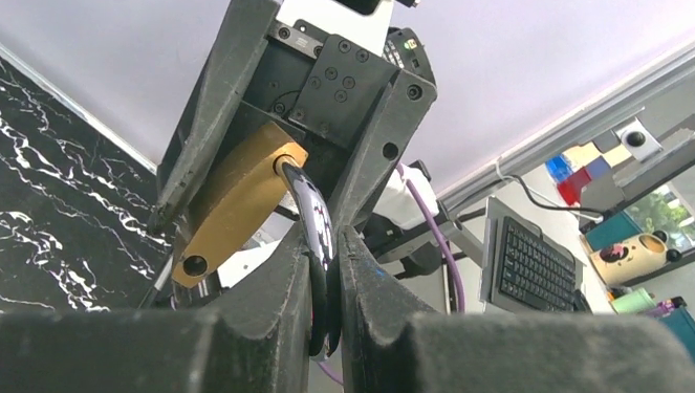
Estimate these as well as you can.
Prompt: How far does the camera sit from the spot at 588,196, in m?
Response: 0.670 m

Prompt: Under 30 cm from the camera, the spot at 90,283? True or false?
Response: False

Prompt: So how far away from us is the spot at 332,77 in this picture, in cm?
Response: 22.7 cm

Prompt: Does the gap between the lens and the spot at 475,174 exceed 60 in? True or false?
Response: False

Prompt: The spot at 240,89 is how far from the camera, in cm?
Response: 19.6 cm

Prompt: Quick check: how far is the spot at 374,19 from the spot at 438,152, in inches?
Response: 22.2 in

